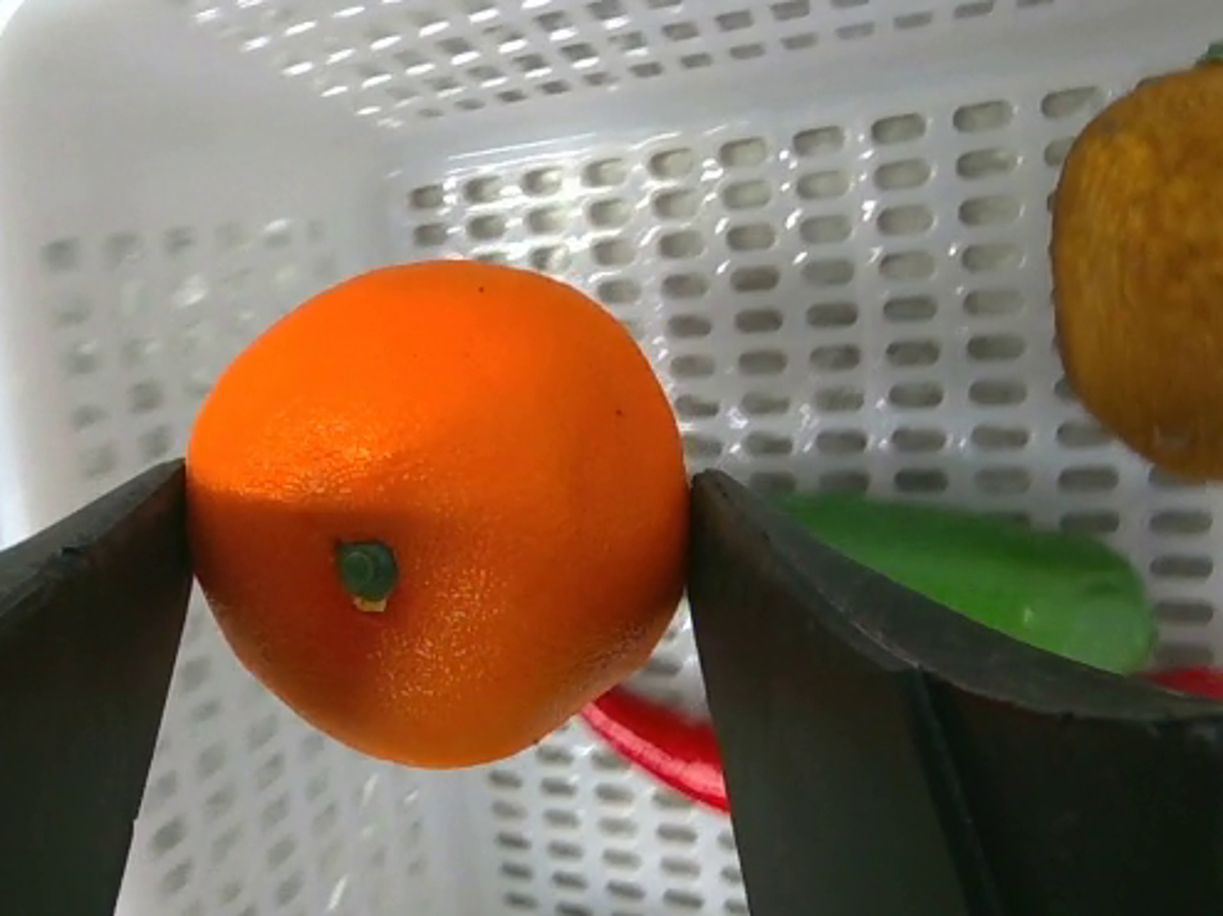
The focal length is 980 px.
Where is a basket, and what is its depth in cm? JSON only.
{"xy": [746, 58], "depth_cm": 20.0}
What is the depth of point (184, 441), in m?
0.210
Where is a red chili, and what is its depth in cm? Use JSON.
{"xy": [647, 734], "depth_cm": 23.3}
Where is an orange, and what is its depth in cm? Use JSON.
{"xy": [439, 496], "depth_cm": 11.7}
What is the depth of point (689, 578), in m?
0.139
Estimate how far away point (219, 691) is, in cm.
21.7
